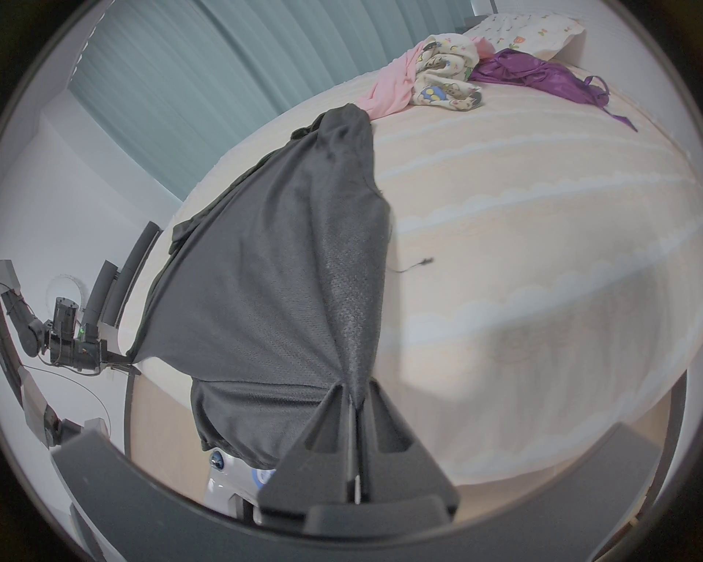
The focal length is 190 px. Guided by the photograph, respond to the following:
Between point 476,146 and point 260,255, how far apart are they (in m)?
0.24

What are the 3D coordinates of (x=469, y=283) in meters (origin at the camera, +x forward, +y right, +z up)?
(0.094, 0.065, -0.001)

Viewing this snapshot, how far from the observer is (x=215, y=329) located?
0.16 meters

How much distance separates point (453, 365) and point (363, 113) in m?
0.33

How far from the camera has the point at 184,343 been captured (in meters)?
0.17

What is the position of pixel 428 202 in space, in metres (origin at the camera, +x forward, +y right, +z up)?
(0.132, 0.060, 0.060)

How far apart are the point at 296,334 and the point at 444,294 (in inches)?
3.66

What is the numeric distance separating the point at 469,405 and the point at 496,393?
0.045 ft

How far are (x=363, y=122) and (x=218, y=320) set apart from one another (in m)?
0.31

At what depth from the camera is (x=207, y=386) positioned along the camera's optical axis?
134mm

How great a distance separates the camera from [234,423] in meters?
0.11

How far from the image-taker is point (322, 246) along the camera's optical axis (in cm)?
13.3

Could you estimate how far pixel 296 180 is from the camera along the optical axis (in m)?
0.21

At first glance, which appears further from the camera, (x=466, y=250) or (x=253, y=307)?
(x=253, y=307)

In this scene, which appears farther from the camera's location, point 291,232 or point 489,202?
point 291,232

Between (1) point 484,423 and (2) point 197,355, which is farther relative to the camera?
(2) point 197,355

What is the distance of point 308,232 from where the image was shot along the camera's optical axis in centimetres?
15.4

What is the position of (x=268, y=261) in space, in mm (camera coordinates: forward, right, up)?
(162, -73, 18)

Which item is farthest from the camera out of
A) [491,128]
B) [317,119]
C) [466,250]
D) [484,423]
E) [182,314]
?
[317,119]

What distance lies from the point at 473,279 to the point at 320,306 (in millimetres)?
92

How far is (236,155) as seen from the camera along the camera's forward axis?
695mm

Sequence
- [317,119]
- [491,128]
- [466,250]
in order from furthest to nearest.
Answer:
[317,119] > [491,128] > [466,250]

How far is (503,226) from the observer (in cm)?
9.9
